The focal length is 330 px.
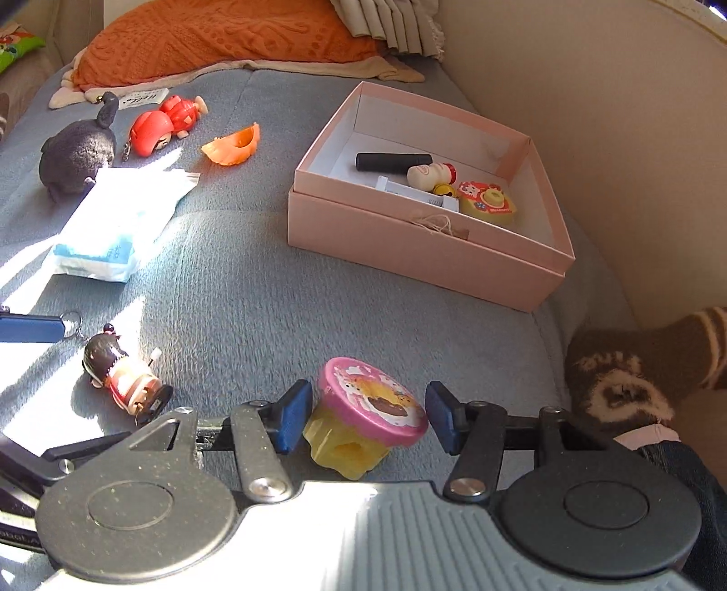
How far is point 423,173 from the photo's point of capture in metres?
0.293

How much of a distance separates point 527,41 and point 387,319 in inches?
17.85

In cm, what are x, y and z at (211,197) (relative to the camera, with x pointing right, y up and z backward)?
(-13.3, 9.4, -25.9)

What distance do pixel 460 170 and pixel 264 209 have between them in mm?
222

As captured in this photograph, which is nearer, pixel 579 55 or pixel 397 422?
pixel 397 422

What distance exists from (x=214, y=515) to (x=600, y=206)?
41.0 cm

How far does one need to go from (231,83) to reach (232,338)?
413 millimetres

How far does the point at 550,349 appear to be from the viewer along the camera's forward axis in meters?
0.242

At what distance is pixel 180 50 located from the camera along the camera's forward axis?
1.255 feet

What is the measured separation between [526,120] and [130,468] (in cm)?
51.5

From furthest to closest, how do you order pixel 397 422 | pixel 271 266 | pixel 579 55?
1. pixel 579 55
2. pixel 271 266
3. pixel 397 422

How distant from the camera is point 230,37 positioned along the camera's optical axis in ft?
1.305

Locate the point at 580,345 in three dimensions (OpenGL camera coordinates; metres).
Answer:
(0.176, -0.032, -0.239)

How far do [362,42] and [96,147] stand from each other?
462 millimetres

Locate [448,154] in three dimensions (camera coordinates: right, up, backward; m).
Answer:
(0.094, 0.174, -0.354)

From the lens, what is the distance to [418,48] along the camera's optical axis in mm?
476

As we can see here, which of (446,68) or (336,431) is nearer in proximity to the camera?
(336,431)

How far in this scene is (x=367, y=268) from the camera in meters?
0.247

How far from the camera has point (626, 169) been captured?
10.07 inches

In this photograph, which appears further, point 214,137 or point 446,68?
point 446,68

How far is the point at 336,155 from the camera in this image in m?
0.306

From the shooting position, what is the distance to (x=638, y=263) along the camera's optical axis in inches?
10.33

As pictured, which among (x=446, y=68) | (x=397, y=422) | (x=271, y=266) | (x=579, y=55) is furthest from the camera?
(x=446, y=68)
